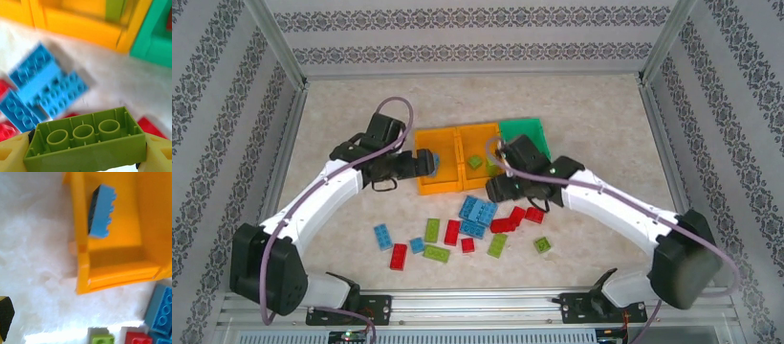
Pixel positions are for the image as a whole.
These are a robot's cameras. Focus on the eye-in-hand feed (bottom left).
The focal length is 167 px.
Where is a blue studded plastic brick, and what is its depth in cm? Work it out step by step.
Position in the image: (101, 211)
Endpoints: (95, 237), (106, 185)
Apparent size = √((106 − 95)² + (237 − 185)²) = 53 px
Physical size ≈ 6.5 cm
Depth = focal length × physical size / apparent size = 167 × 6.5 / 53 = 20.5 cm
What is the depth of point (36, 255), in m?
0.212
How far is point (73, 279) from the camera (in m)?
0.225
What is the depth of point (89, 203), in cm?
22.9
